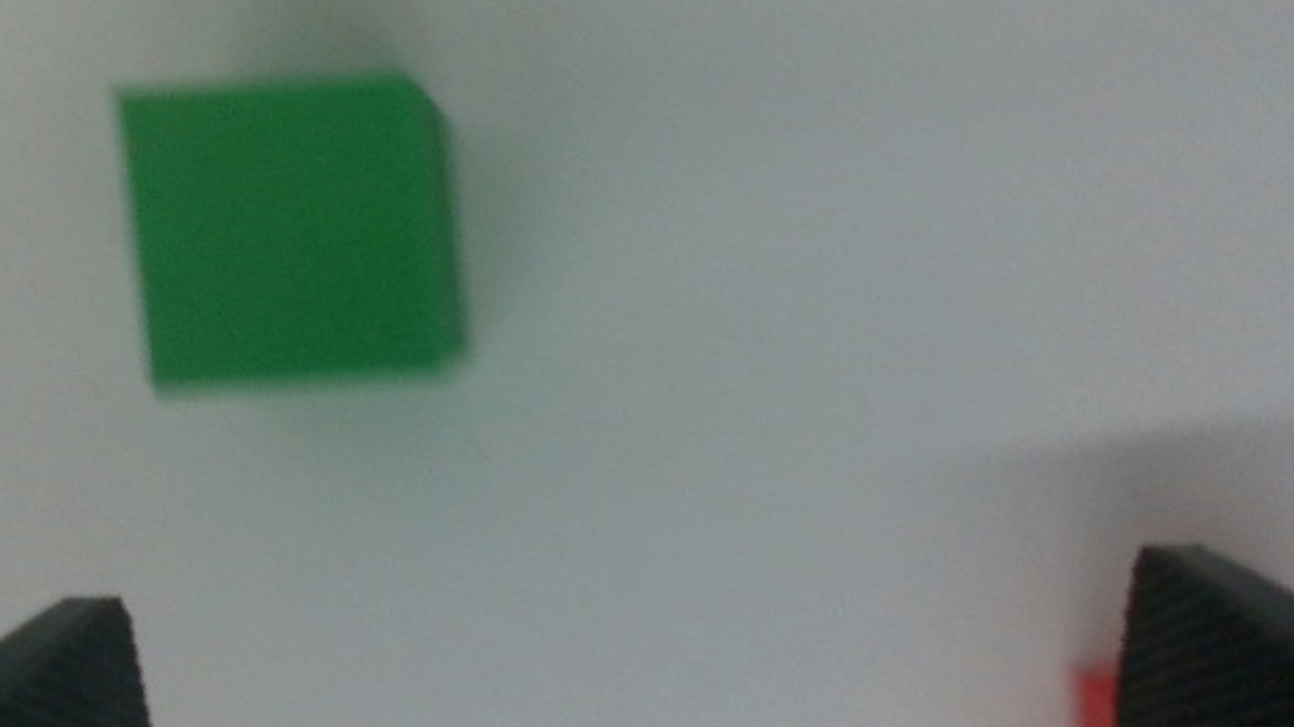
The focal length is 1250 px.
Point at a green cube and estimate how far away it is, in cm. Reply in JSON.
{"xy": [284, 172], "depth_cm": 20.1}
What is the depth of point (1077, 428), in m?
0.258
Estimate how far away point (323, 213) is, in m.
0.201
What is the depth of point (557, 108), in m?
0.254
